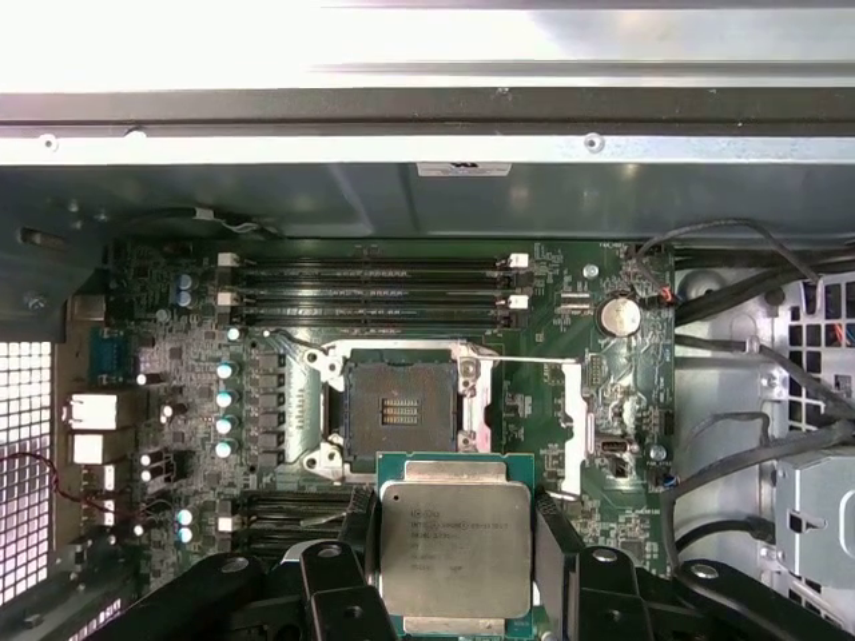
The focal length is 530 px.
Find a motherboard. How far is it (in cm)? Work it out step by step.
Pixel: (283, 361)
Opposite edges: (138, 414), (673, 406)
Size in the image = √((673 − 138)² + (414 − 406)²) = 535 px
Actual size ≈ 28.6 cm
Depth = focal length × actual size ÷ size in the image = 530 × 28.6 ÷ 535 = 28.3 cm
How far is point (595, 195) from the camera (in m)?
0.20
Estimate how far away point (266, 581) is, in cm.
10.2
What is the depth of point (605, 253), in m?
0.28
